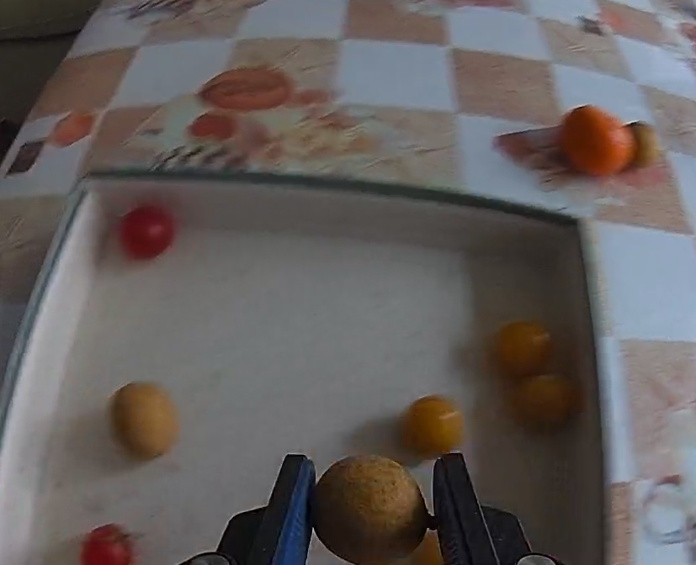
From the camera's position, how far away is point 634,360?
0.20 metres

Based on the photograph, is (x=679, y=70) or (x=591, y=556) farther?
(x=679, y=70)

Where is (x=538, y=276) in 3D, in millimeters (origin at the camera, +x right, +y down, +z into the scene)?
(82, -4, 214)

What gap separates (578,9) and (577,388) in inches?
12.51

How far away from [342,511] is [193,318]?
0.12 metres

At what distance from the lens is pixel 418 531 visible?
0.334 feet

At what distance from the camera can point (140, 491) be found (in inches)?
6.54

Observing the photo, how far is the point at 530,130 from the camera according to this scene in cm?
26.3

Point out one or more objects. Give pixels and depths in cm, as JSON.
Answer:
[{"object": "round brown longan", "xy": [369, 512], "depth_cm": 9.7}, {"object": "white tray", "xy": [578, 303], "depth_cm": 18.2}]

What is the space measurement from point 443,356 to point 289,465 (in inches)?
3.94

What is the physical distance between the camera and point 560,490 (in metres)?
0.17

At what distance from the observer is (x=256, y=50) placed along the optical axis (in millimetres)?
290

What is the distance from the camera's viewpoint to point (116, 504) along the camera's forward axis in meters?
0.16

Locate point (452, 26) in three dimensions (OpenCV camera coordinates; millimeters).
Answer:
(66, -170, 308)

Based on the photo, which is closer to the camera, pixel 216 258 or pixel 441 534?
pixel 441 534

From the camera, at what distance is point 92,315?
0.20 meters

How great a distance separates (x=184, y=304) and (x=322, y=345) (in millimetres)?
59

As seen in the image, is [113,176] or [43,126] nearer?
[113,176]
